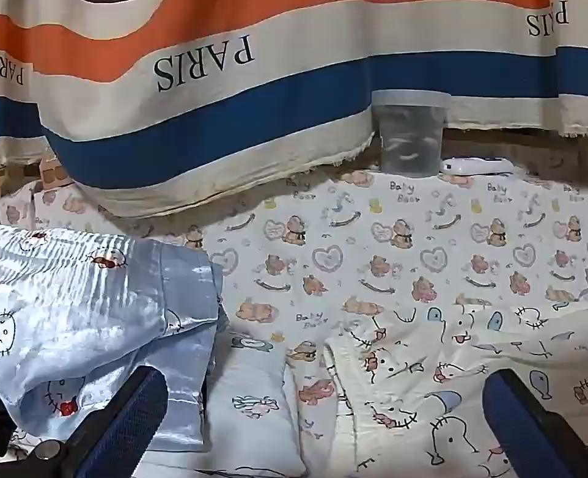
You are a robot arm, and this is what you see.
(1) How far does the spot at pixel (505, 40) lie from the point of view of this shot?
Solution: The spot at pixel (505, 40) sits about 40.8 centimeters away.
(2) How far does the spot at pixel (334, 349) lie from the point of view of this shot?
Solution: The spot at pixel (334, 349) sits about 27.7 centimeters away.
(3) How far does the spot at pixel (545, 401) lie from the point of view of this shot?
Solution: The spot at pixel (545, 401) sits about 21.6 centimeters away.
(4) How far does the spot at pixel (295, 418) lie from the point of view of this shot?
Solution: The spot at pixel (295, 418) sits about 19.6 centimeters away.
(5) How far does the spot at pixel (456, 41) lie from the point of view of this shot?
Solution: The spot at pixel (456, 41) sits about 42.3 centimeters away.
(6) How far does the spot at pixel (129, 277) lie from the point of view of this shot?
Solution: The spot at pixel (129, 277) sits about 21.1 centimeters away.
